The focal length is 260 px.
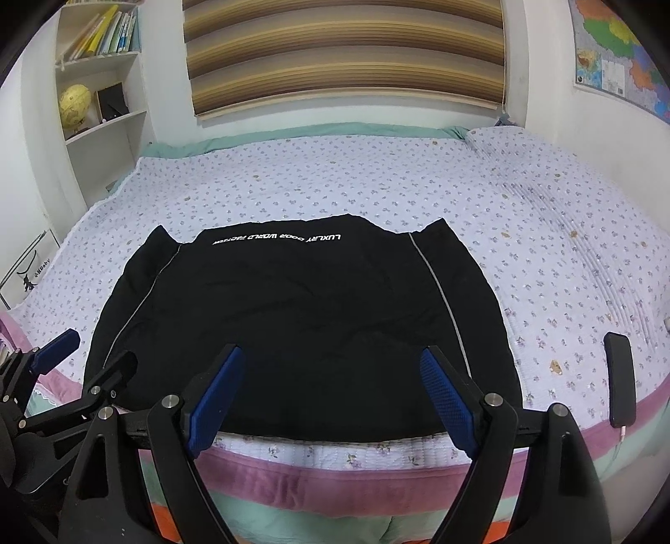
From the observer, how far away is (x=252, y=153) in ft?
2.774

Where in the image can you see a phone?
(620,381)

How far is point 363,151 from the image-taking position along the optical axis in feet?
2.589

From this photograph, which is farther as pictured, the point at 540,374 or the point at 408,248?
the point at 408,248

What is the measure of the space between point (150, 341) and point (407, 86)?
1203mm

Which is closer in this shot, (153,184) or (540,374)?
(540,374)

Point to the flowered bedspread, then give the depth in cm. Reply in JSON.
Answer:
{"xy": [545, 234], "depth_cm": 43.2}

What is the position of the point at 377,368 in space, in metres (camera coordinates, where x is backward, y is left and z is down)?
(-0.245, -0.043, 0.080)

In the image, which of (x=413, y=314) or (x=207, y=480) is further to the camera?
(x=413, y=314)

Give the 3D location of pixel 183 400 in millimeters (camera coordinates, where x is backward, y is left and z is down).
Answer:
(-72, 51, 39)

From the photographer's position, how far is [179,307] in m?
0.291

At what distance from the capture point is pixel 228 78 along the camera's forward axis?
2.692 feet

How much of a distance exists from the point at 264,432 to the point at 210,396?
0.173 meters

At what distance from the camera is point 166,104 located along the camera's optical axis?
2.864ft

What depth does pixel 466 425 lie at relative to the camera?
0.066m

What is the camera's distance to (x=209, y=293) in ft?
1.004

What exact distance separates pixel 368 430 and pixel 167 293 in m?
0.305

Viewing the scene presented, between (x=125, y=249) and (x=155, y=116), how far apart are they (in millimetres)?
981

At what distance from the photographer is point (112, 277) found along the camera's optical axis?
1.425ft
